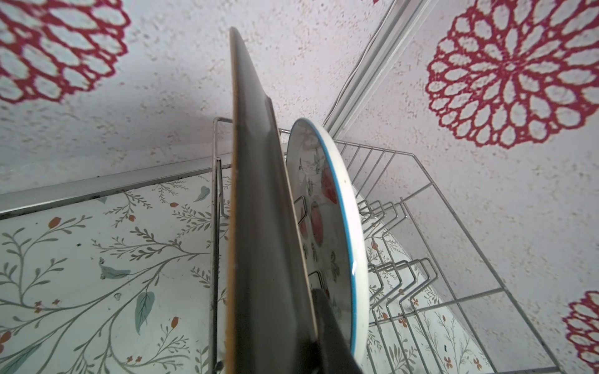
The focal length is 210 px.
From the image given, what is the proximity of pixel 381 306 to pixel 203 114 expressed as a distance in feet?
1.21

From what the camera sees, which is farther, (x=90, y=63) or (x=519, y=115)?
(x=519, y=115)

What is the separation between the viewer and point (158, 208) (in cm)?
25.8

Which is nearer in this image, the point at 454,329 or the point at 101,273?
the point at 101,273

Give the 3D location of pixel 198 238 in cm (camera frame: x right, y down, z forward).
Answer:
(-12.2, 6.4, 25.7)

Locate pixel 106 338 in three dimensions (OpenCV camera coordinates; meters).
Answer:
(-0.164, 0.126, 0.179)

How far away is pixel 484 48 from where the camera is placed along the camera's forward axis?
30.5cm

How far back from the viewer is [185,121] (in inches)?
11.54

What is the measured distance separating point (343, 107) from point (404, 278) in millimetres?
335

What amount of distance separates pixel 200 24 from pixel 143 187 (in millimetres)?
193

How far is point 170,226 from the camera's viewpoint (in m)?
0.25

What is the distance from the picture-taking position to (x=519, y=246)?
32.5cm

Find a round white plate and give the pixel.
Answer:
(327, 210)

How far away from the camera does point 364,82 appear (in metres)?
0.42

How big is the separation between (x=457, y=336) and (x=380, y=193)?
0.26 m

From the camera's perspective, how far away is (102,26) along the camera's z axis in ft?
0.59

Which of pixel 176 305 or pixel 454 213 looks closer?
pixel 176 305

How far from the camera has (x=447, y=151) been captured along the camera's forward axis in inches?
14.45

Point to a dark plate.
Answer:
[259,227]
